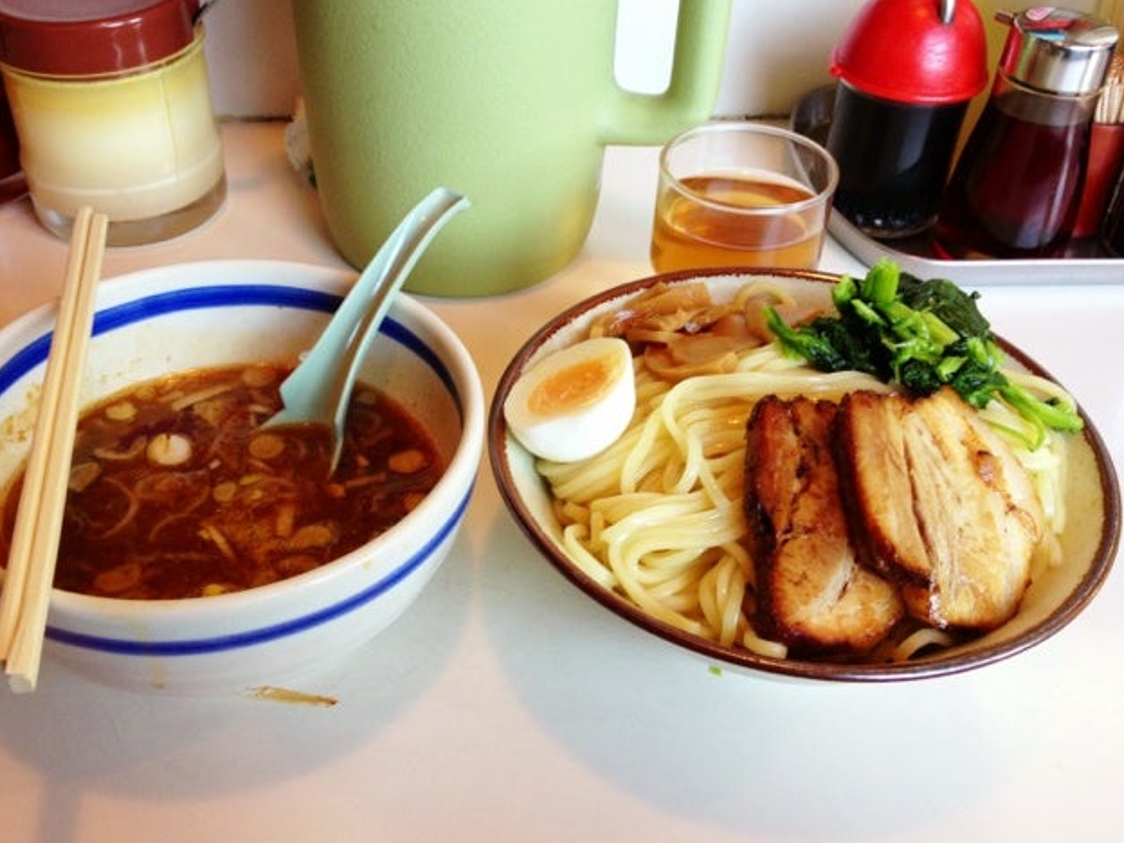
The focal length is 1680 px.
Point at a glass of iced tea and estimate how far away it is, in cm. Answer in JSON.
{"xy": [741, 199], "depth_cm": 74.7}
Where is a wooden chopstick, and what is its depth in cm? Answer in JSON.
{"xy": [49, 463], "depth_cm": 50.6}
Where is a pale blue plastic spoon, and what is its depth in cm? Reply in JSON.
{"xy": [361, 323], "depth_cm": 60.4}
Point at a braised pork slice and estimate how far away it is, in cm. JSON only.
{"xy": [807, 535], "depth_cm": 54.8}
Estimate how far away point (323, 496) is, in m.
0.577
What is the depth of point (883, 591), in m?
0.544
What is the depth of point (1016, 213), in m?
0.747
